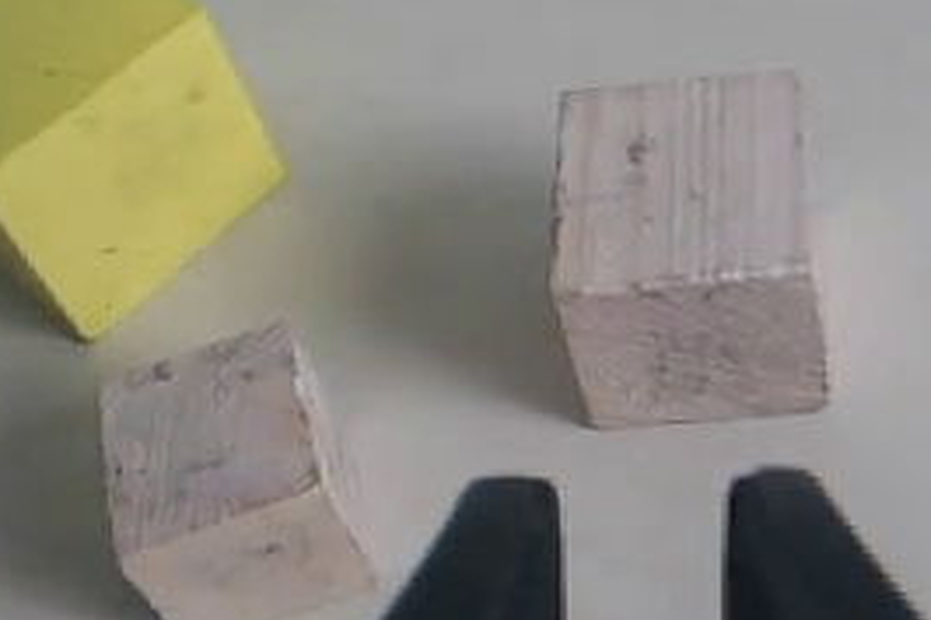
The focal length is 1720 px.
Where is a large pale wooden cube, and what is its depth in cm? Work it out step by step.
Pixel: (684, 257)
Edges: (665, 81), (700, 419)
Span in the image = √((700 − 665)² + (419 − 81)²) = 340 px
True span ≈ 6.9 cm
Depth = focal length × true span ÷ span in the image = 1720 × 6.9 ÷ 340 = 34.9 cm
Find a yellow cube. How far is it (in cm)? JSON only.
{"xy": [54, 82], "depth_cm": 36.5}
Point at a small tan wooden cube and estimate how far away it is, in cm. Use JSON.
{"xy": [225, 471], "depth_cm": 31.9}
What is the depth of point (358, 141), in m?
0.422
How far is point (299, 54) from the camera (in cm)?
44.6
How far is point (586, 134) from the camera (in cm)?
34.1
